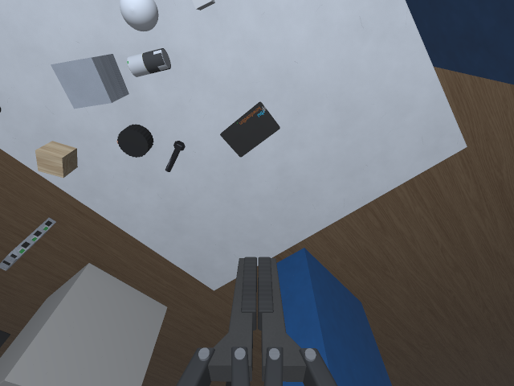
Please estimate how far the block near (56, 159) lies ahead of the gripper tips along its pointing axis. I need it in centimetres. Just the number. 25.7
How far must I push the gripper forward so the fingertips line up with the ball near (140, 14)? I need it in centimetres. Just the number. 24.8
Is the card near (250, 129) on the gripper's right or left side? left
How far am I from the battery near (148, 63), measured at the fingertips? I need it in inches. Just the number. 12.5
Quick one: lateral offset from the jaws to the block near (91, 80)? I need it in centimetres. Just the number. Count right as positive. -21.4
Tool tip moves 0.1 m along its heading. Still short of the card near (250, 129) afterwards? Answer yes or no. Yes.
